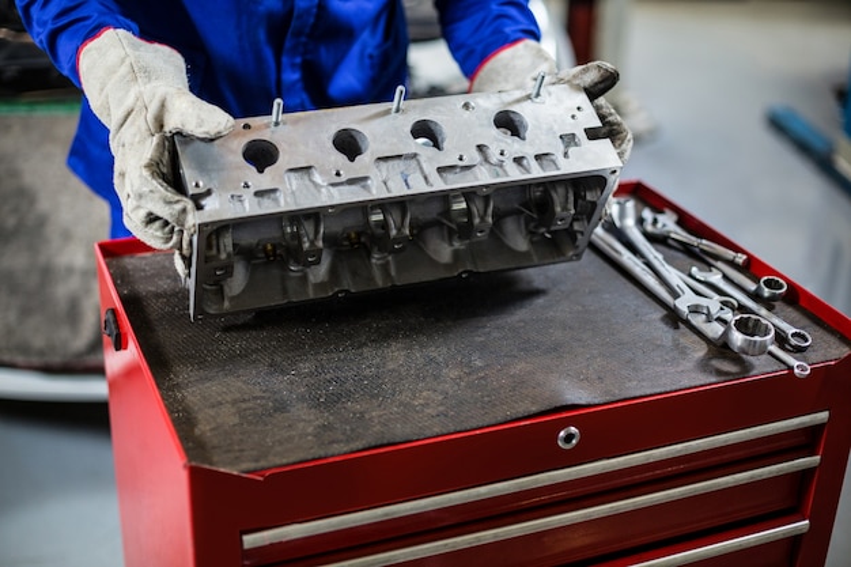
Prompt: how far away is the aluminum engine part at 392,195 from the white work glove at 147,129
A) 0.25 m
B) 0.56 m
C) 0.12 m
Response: A) 0.25 m

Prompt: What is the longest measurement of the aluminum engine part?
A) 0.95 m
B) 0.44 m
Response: B) 0.44 m

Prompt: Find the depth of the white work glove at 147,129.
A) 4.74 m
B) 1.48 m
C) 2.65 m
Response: B) 1.48 m

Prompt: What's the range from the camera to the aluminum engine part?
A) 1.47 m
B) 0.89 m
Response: A) 1.47 m

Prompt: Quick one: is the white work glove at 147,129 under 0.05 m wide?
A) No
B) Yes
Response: A) No

